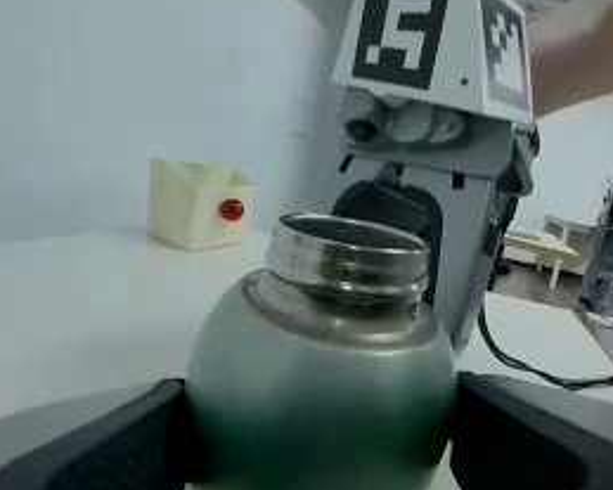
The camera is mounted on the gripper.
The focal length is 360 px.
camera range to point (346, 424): 8.2 centimeters
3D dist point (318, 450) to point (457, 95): 13.4 centimeters
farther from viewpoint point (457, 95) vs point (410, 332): Point (457, 95)
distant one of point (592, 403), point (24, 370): Point (24, 370)
